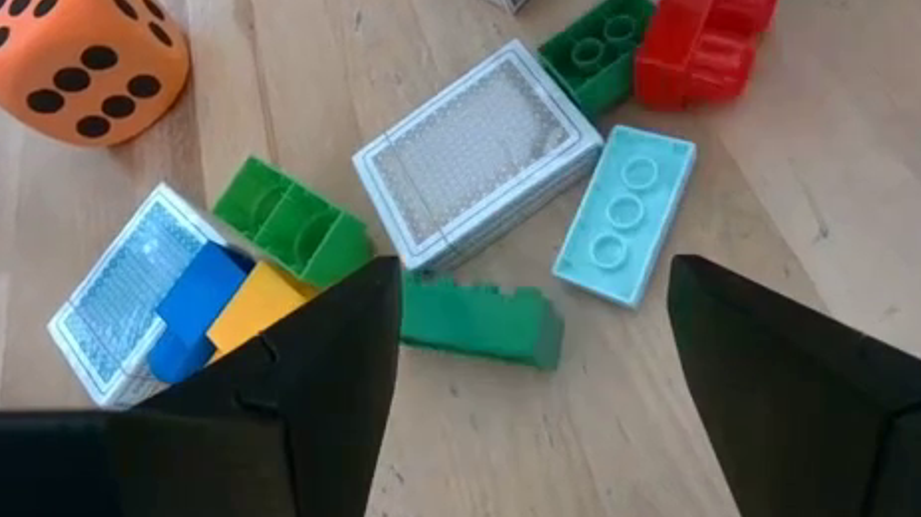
Which way, left or right in the camera's view, would the long green brick at column 480, row 321 move if kicked on the side turned toward the pale teal brick at column 623, row 213?
(A) left
(B) right
Answer: (A)
If the camera were rotated 180 degrees about its viewing axis, would the yellow brick at column 263, row 305 appear to the left of the gripper?
(A) yes
(B) no
Answer: (B)
If x-coordinates increased from the right edge toward the left edge, would the pale teal brick at column 623, row 213 have a higher x-coordinate than the long green brick at column 480, row 321?
(A) yes
(B) no
Answer: (B)
